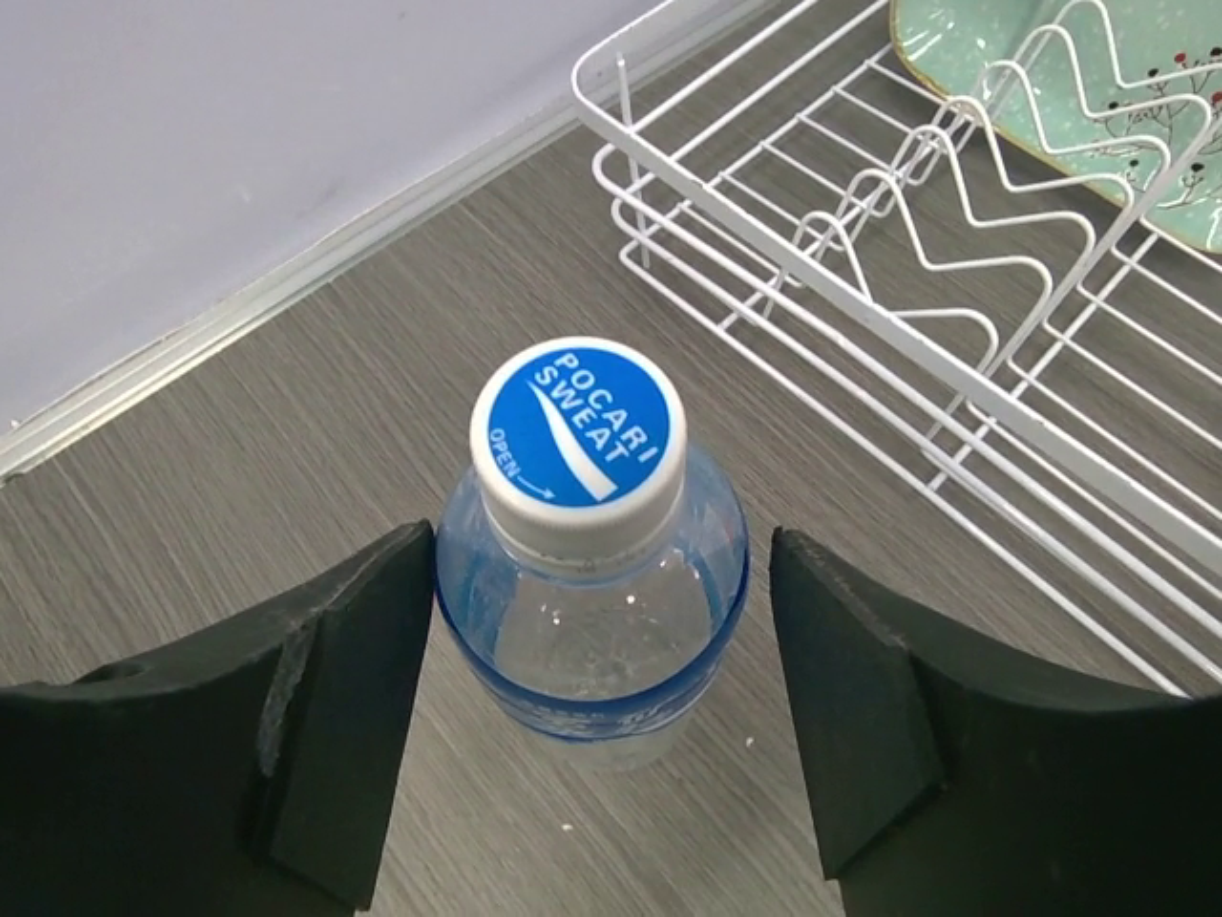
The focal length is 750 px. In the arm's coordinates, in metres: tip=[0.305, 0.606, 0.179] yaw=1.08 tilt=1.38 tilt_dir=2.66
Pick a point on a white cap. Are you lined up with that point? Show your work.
White cap: at (579, 425)
Where the gripper would land if lowered straight down: (599, 547)
Error right in the picture ~ 0.000 m
Error up in the picture ~ -0.006 m (measured parallel to the ground, though from here the point appears above the landing spot)
Picture right, in the arm's axes = (cos(yaw), sin(yaw)) = (cos(1.08), sin(1.08)) = (0.471, 0.882)
Picture up, in the arm's axes = (-sin(yaw), cos(yaw)) = (-0.882, 0.471)
Move = error right * picture right + error up * picture up = 0.000 * (0.471, 0.882) + (-0.006) * (-0.882, 0.471) = (0.005, -0.003) m
Goal = tip + move = (0.305, 0.606) + (0.005, -0.003) = (0.310, 0.603) m
Distance to move = sqrt(0.005**2 + (-0.003)**2) = 0.006 m
Lined up (within 0.02 m)? 0.006 < 0.02, so yes
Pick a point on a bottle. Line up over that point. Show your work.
Bottle: at (592, 533)
Where the gripper would land if lowered straight down: (599, 547)
Error right in the picture ~ 0.001 m
Error up in the picture ~ -0.019 m
Picture right, in the arm's axes = (cos(yaw), sin(yaw)) = (cos(1.08), sin(1.08)) = (0.471, 0.882)
Picture up, in the arm's axes = (-sin(yaw), cos(yaw)) = (-0.882, 0.471)
Move = error right * picture right + error up * picture up = 0.001 * (0.471, 0.882) + (-0.019) * (-0.882, 0.471) = (0.017, -0.008) m
Goal = tip + move = (0.305, 0.606) + (0.017, -0.008) = (0.322, 0.598) m
Distance to move = sqrt(0.017**2 + (-0.008)**2) = 0.019 m
Lined up before moving (within 0.02 m)? 0.019 < 0.02, so yes
